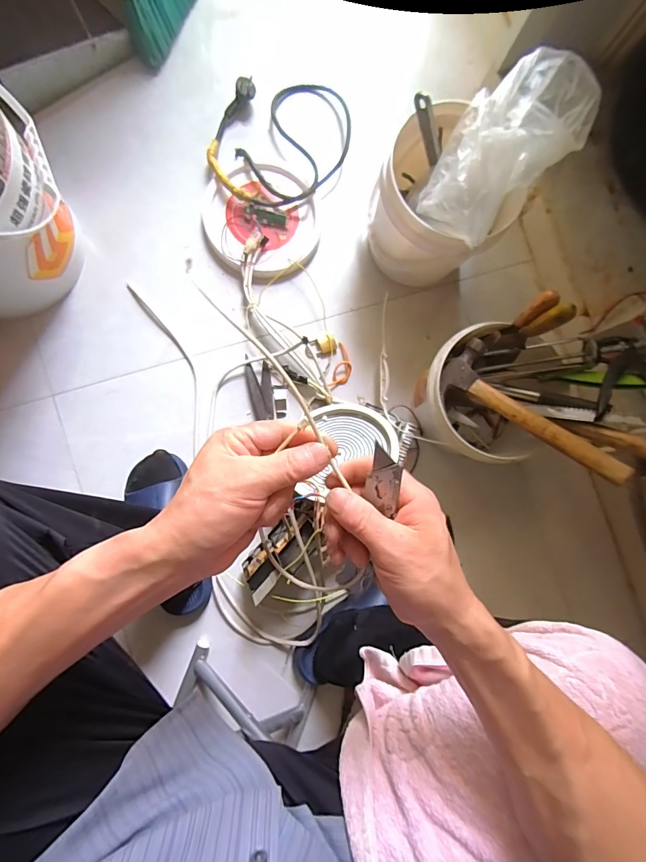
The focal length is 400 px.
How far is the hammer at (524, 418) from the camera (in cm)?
63.1
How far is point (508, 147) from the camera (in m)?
0.535
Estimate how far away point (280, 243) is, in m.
0.751
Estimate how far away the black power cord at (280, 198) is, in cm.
79.0
